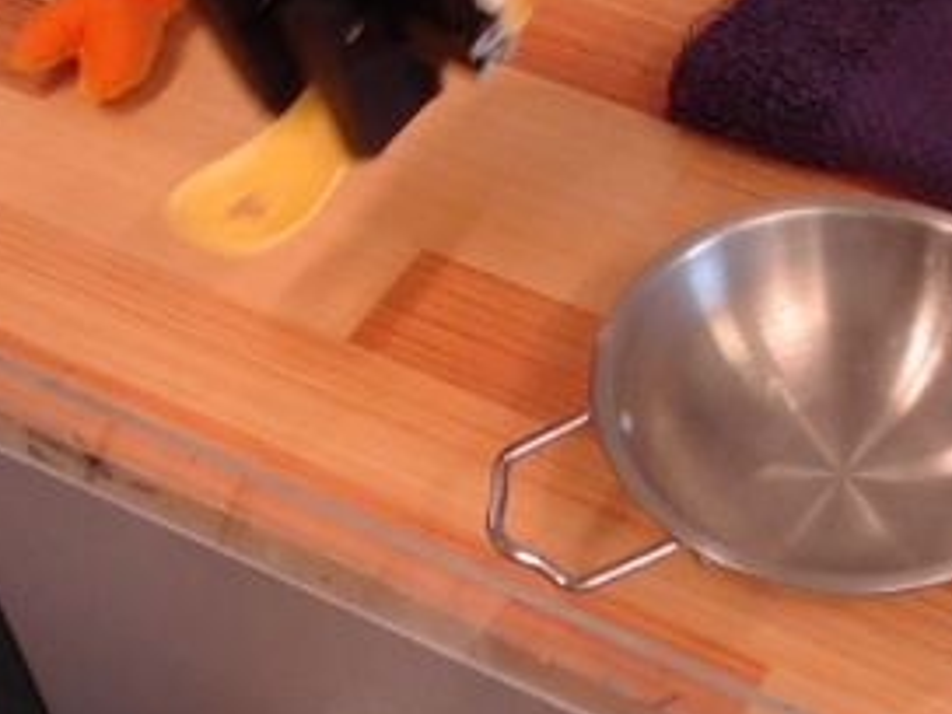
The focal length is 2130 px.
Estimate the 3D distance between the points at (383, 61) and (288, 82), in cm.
4.6
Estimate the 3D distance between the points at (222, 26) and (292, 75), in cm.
2.3
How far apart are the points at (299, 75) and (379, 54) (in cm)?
4.8
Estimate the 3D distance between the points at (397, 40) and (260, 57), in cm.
4.1
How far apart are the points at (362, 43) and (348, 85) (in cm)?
1.4
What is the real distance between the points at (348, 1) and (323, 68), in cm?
2.4
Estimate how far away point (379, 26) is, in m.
0.418
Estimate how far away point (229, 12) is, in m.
0.436
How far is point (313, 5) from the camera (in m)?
0.410
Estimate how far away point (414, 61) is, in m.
0.448
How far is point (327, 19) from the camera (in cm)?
41.0
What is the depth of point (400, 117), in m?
0.451
